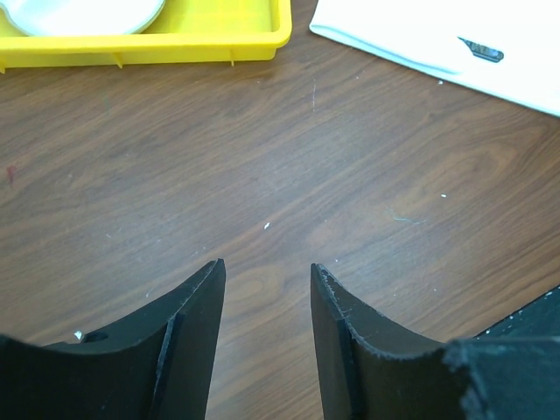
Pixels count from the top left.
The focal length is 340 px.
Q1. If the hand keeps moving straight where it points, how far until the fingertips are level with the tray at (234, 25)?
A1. 351 millimetres

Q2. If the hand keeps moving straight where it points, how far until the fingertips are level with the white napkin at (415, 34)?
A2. 349 millimetres

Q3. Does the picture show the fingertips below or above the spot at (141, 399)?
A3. above

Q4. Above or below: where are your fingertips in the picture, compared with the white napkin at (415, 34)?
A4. below

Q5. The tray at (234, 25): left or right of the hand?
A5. left

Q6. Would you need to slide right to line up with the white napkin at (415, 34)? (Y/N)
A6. Y

